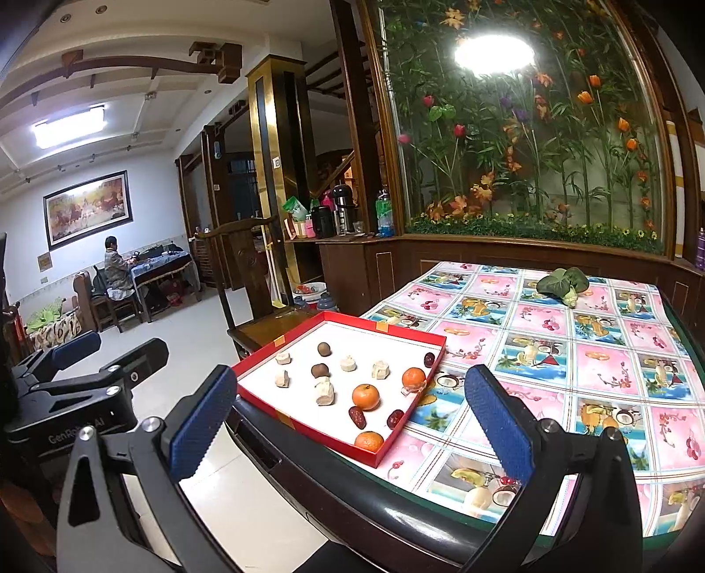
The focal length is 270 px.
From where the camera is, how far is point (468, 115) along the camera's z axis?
119.5cm

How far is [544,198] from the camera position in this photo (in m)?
1.128

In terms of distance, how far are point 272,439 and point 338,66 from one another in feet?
13.134

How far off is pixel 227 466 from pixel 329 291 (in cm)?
142.9

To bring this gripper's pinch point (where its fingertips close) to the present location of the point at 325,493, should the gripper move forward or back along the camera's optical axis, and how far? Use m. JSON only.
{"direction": "forward", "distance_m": 0.089}

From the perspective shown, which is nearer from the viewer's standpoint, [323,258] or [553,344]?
[553,344]

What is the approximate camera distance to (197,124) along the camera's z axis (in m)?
3.077

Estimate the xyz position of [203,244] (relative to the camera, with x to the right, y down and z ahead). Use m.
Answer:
(-2.306, -0.723, 3.808)

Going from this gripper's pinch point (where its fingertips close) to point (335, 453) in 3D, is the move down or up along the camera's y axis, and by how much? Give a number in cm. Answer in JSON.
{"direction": "down", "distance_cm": 14.6}

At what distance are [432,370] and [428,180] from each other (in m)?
1.471

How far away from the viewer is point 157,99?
2.157m

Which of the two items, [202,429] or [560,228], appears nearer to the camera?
[202,429]

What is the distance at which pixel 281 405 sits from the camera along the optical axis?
1.095 ft

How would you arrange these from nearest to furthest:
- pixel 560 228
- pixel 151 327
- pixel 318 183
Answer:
pixel 560 228
pixel 318 183
pixel 151 327

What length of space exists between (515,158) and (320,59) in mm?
2841

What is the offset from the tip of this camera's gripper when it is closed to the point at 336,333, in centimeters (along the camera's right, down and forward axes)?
(-2.7, 4.6, 38.8)

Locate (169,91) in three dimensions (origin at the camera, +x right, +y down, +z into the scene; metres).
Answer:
(-2.254, -2.484, 2.115)

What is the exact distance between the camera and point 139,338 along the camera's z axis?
2.442 metres

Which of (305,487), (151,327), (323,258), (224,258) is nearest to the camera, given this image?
(305,487)

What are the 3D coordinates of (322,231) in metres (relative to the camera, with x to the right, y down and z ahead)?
(-0.197, -0.431, 1.947)

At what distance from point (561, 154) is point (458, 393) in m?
1.438

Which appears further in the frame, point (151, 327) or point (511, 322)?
point (151, 327)

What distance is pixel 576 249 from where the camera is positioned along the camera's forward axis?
100.7 cm

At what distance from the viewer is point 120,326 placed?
2.792m

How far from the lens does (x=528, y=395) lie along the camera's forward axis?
0.291m

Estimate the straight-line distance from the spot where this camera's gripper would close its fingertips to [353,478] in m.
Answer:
0.184

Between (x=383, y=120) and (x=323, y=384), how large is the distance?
1683mm
